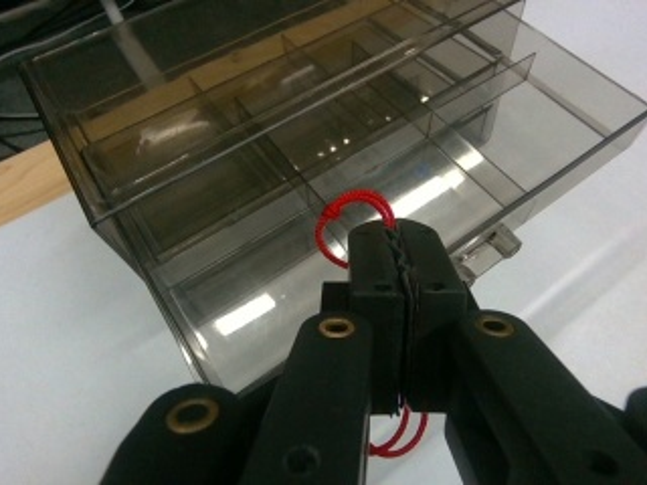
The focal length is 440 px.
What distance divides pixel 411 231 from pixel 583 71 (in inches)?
6.59

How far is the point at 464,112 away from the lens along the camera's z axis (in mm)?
264

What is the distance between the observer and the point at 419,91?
22.9 cm

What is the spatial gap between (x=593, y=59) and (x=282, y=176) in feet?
0.978

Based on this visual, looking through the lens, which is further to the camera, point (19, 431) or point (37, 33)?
point (37, 33)

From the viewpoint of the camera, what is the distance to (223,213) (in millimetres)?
208

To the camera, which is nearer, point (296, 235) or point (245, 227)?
point (245, 227)

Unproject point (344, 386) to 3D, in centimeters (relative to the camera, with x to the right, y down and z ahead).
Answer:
(0.3, 2.0, 6.0)

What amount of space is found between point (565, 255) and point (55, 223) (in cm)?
33.4

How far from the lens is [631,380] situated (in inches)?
8.34

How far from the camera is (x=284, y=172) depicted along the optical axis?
0.213 m

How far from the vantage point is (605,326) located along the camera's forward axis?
22.8cm

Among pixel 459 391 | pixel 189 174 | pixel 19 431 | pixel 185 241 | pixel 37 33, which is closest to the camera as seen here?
pixel 459 391

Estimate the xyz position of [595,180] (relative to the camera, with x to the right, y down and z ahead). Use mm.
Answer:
(180, -41, 280)

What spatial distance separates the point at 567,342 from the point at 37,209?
1.159 ft

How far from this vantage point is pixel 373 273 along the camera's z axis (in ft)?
0.281

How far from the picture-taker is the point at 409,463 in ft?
0.672
